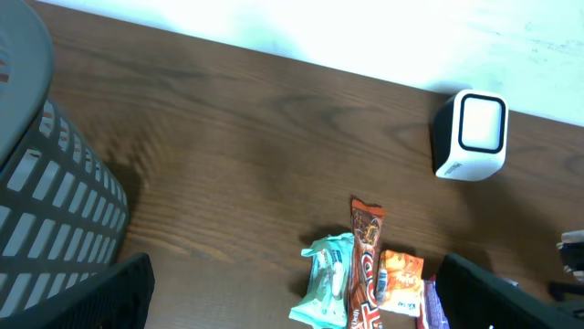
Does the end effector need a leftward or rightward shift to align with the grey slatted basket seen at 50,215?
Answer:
left
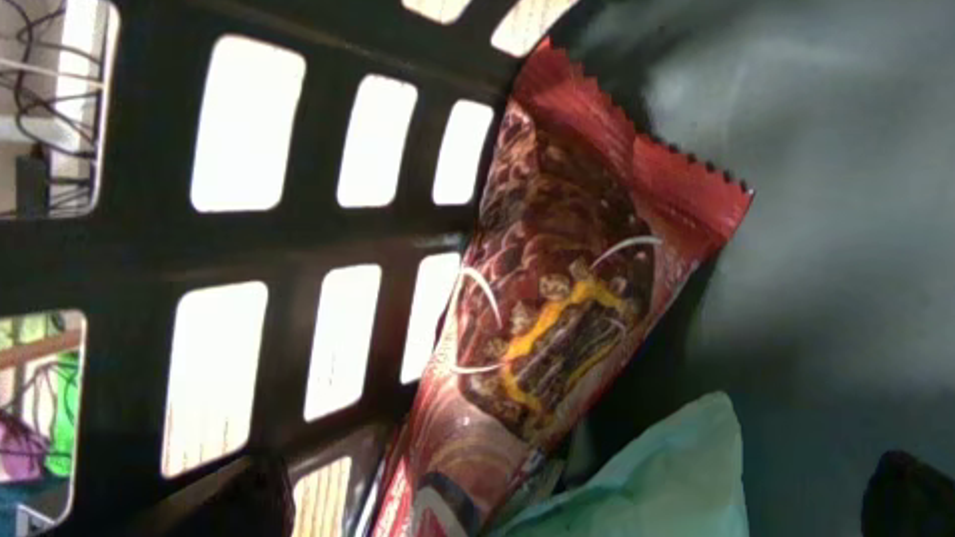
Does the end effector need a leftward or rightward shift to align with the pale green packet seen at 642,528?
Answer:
right
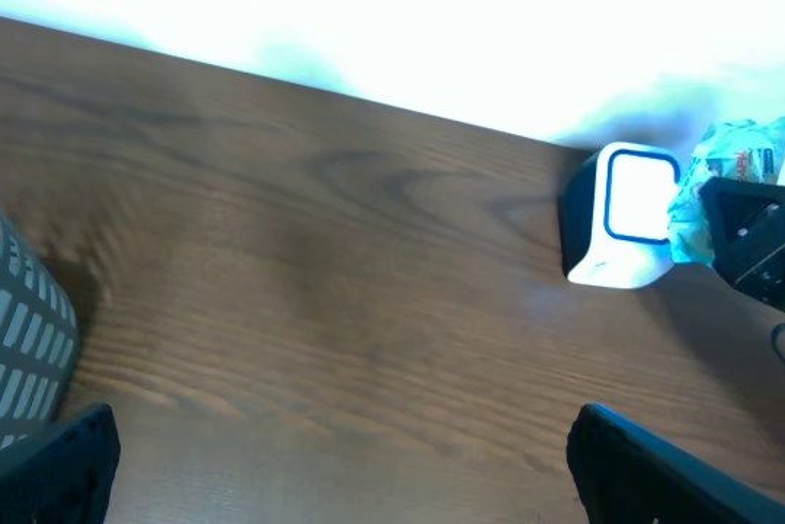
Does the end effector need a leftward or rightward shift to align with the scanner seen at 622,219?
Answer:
right
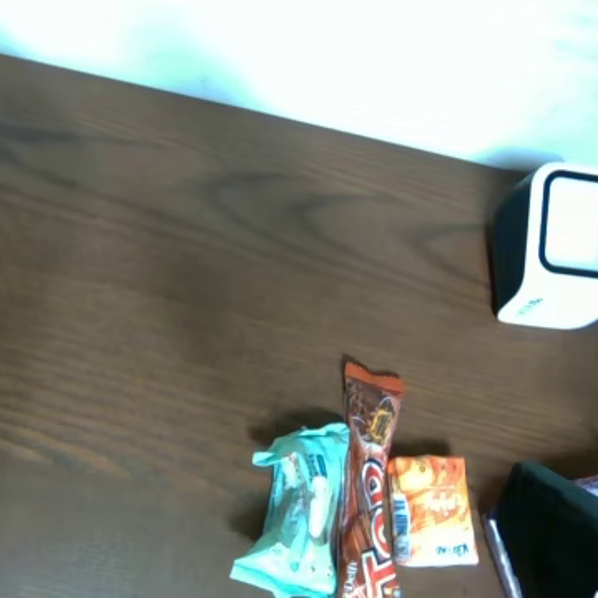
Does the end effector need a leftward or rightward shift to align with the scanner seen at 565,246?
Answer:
right
